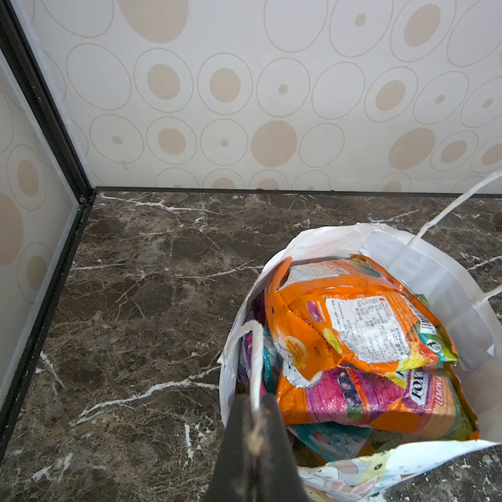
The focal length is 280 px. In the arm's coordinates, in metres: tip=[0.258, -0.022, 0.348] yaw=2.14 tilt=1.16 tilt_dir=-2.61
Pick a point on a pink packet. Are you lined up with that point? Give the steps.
Pink packet: pixel (356, 396)
Going straight down, the gripper lands at: (230, 475)
Gap right in the image ≈ 0.084 m
Gap up in the image ≈ 0.032 m
Image right, in the arm's axes = (cos(yaw), sin(yaw)) = (cos(2.14), sin(2.14)) = (-0.539, 0.842)
Image up, in the arm's axes = (-sin(yaw), cos(yaw)) = (-0.842, -0.539)
Move = gap right × image right + gap up × image up = 0.084 × (-0.539, 0.842) + 0.032 × (-0.842, -0.539) = (-0.072, 0.053) m
Goal = tip + move = (0.258, -0.022) + (-0.072, 0.053) = (0.186, 0.031) m
Length of the move = √((-0.072)² + 0.053²) = 0.089 m
Lined up (within 0.02 m)? 0.089 ≥ 0.02, so no
